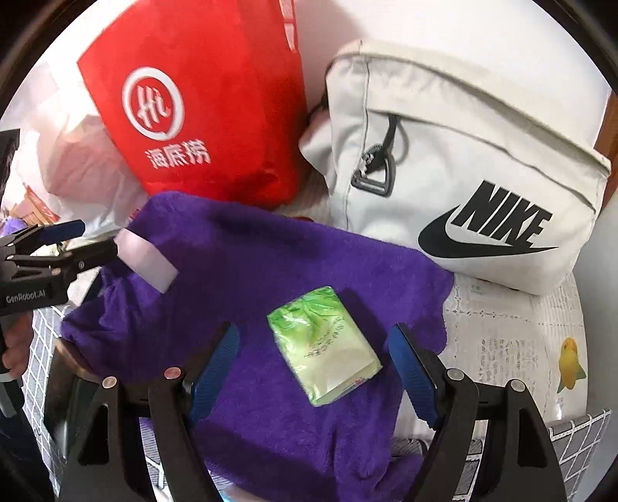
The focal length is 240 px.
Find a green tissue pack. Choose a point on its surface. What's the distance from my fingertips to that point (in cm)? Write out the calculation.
Where the fingertips would meet: pixel (315, 328), depth ≈ 12.9 cm
Green tissue pack: pixel (322, 348), depth ≈ 15.0 cm
Ahead = object depth - fingertip depth = 15.0 - 12.9 = 2.1 cm
Right of the fingertips ≈ 0.5 cm
Down from the fingertips ≈ 2.0 cm
Distance = √(ahead² + right² + down²) = √(2.1² + 0.5² + 2.0²) = 2.9 cm
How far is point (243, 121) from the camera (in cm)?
16.4
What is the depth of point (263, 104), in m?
0.154
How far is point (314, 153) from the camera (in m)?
0.206
